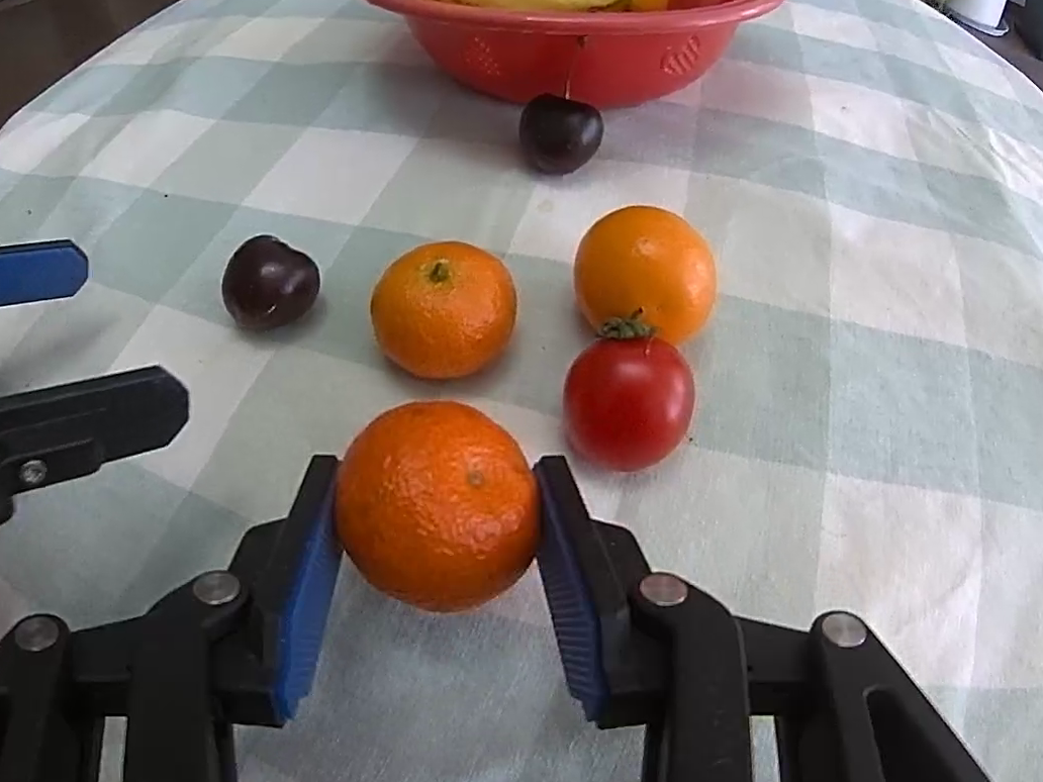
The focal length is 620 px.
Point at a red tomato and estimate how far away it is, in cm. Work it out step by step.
Pixel: (629, 401)
Opposite edges: (629, 339), (629, 470)
Apparent span = 470 - 339 = 131 px
Physical span ≈ 3.0 cm
Distance from the camera = focal length · physical span / apparent span = 620 · 3.0 / 131 = 14.2 cm
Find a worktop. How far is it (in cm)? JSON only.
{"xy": [889, 323], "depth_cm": 15.6}
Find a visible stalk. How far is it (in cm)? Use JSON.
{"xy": [570, 77], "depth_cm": 21.0}
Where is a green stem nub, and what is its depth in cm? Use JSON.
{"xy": [441, 272], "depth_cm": 15.5}
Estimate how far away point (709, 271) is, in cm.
14.8
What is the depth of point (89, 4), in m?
2.17
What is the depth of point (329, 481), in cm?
10.7
